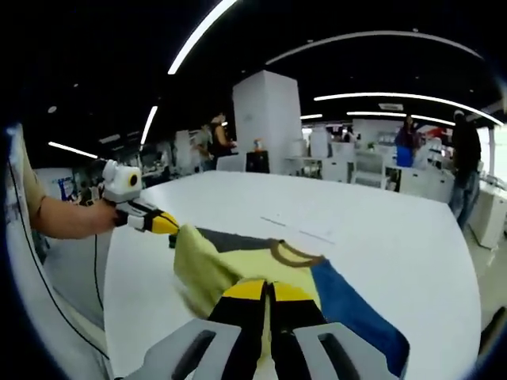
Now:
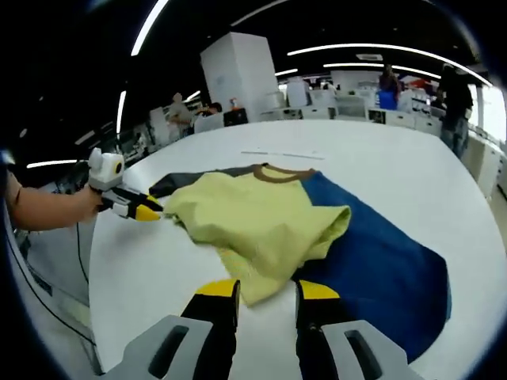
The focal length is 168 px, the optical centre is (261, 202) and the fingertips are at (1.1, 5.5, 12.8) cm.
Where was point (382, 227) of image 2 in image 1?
[365, 313]
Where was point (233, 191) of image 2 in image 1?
[250, 266]
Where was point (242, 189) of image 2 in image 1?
[259, 266]
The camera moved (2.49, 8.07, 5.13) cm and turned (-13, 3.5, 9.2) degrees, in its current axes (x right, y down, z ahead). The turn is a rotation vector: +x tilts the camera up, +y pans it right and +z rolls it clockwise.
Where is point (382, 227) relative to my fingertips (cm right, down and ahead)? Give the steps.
In image 1: (365, 313)
Lens distortion: too large to triangulate
Depth ≈ 16.2 cm
Right of the camera ≈ 14.4 cm
Down from the camera ≈ 3.0 cm
Offset = (right, down, depth) − fingertips = (14.4, 3.0, 16.2) − (1.1, 5.5, 12.8) = (13.3, -2.5, 3.4) cm
Between the fingers? no
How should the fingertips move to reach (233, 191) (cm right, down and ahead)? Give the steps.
In image 1: (250, 266)
Lens distortion: too large to triangulate
Depth ≈ 28.2 cm
Right of the camera = (x − centre x) × depth ÷ focal length = (233 − 261) × 28.2 ÷ 168 = -4.7 cm
Down from the camera = (y − centre y) × depth ÷ focal length = (191 − 202) × 28.2 ÷ 168 = -1.8 cm
Offset = (right, down, depth) − fingertips = (-4.7, -1.8, 28.2) − (1.1, 5.5, 12.8) = (-5.8, -7.3, 15.4) cm
Between the fingers? no
